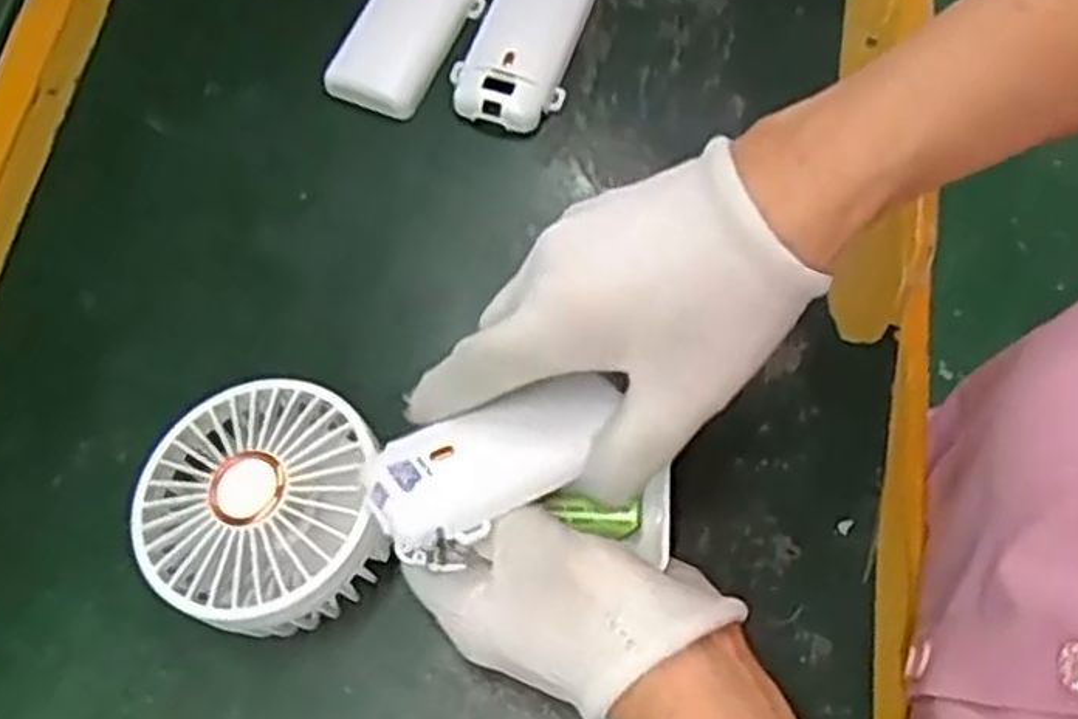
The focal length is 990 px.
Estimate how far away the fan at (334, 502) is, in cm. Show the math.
Opposite edges: (130, 509), (670, 499)
True size: about 18.6 cm
Size in the image = sqrt((670 - 130)^2 + (509 - 499)^2) = 540 px
Depth = focal length * true size / size in the image = 990 * 18.6 / 540 = 34.1 cm
